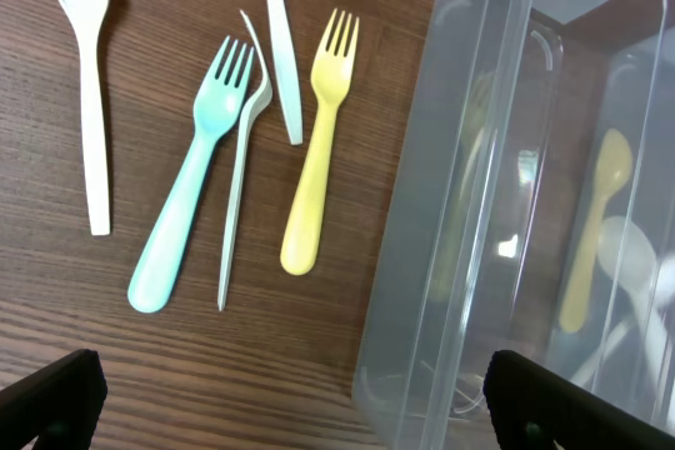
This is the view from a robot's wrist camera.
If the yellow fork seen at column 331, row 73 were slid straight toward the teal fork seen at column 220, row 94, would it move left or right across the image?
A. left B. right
A.
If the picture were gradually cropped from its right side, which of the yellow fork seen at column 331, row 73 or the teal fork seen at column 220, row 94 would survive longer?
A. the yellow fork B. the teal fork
B.
